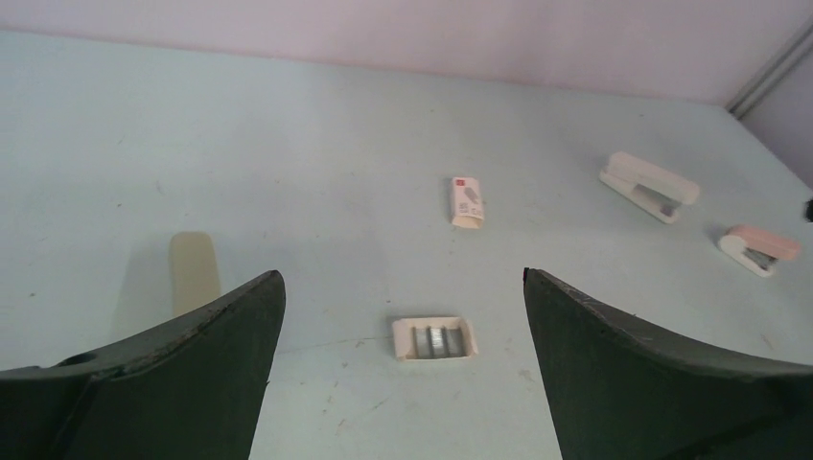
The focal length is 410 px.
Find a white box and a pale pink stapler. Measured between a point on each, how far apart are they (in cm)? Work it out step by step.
White box: at (467, 200), depth ≈ 41.7 cm
Pale pink stapler: at (752, 244), depth ≈ 46.9 cm
Difference across the image ≈ 33.9 cm
Depth difference = 46.9 − 41.7 = 5.2 cm
Distance = √(difference across the image² + depth difference²) = √(33.9² + 5.2²) = 34.3 cm
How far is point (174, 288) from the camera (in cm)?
26.0
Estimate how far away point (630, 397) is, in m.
0.079
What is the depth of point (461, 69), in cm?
60.1
